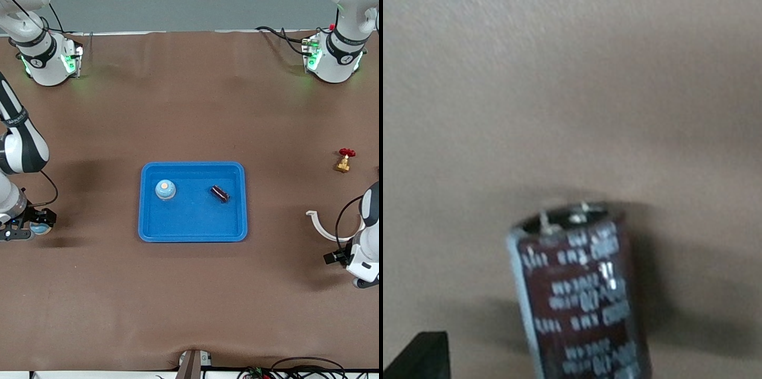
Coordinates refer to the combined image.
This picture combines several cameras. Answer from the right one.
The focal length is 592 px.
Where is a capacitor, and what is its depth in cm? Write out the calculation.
Position in the image: (580, 311)
Edges: (523, 322), (634, 300)
Size in the image = √((634 - 523)² + (322 - 300)²) = 113 px
Physical size ≈ 2.7 cm
Distance from the camera = focal length × physical size / size in the image = 592 × 2.7 / 113 = 14.1 cm
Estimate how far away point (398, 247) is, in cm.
16.6
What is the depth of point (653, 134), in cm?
15.7
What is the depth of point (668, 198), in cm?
16.0
